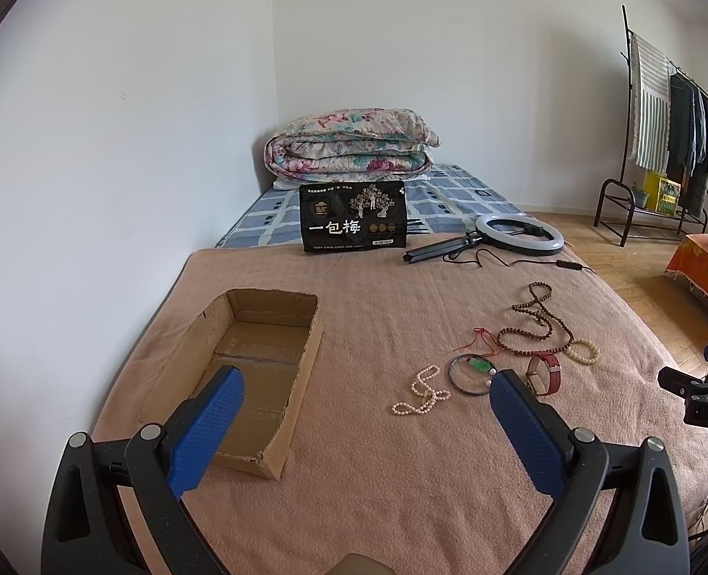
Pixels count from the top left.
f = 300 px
**Question:** I'm wondering how far the spot at pixel [286, 71] is from the spot at pixel [274, 319]. I need it in cm. Tell me briefly.
**Answer:** About 154.8cm.

**Question:** i need the depth for the spot at pixel [350, 399]
I need it in cm. Answer in a sentence.
**Answer:** It's about 35.1cm away.

**Question:** Is distance camera to the spot at pixel [274, 319] smaller than 25cm? Return a boolean.
**Answer:** false

**Question:** Does the spot at pixel [487, 385] appear deeper in the image than the spot at pixel [372, 88]? Return a boolean.
**Answer:** false

**Question:** depth of the spot at pixel [286, 71]
I need it in cm. Answer in a sentence.
**Answer:** The camera is 133.0cm from the spot at pixel [286, 71].

